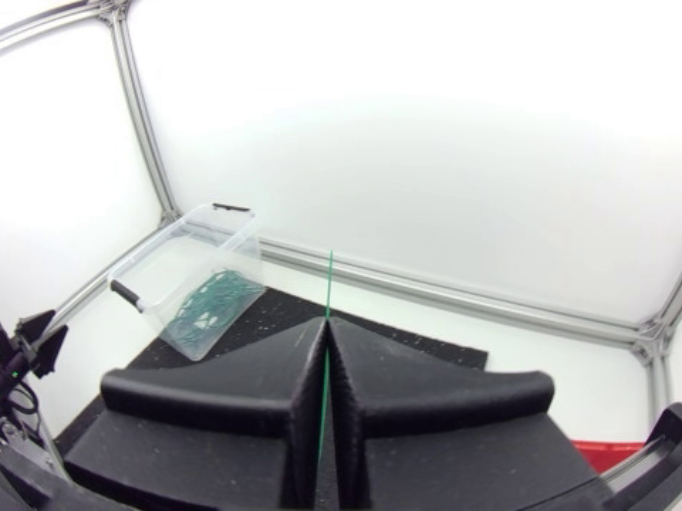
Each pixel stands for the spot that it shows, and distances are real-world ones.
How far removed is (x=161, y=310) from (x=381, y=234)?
422mm

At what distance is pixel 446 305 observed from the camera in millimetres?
595

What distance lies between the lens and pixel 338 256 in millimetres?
713

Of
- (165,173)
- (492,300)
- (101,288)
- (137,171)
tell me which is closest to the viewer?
(492,300)

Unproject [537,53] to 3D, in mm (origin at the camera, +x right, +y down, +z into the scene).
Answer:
(269, -267, 310)

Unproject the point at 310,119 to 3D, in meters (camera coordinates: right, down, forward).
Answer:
(-0.055, -0.247, 0.550)

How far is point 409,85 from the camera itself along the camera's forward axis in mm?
431

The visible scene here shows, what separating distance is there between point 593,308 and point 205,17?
97.0cm

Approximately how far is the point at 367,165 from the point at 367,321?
28.2cm

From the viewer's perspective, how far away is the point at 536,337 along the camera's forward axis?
1.669 feet

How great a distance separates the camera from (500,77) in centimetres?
35.9

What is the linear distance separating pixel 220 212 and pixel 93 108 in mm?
529

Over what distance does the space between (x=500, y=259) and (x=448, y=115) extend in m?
0.27

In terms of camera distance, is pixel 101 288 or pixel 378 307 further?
pixel 101 288

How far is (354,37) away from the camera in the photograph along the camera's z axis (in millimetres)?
417

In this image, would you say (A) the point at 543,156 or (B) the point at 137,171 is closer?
(A) the point at 543,156

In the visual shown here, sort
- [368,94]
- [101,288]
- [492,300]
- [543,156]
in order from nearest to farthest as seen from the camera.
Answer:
[543,156]
[368,94]
[492,300]
[101,288]

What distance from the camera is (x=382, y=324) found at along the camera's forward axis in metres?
0.57

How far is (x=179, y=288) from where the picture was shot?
1.456ft

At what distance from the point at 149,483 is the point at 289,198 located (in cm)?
69.2

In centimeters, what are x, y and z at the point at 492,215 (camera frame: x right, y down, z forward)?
(25.2, -6.5, 49.4)

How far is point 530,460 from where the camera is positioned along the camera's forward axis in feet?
0.10

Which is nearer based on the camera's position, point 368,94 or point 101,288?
point 368,94
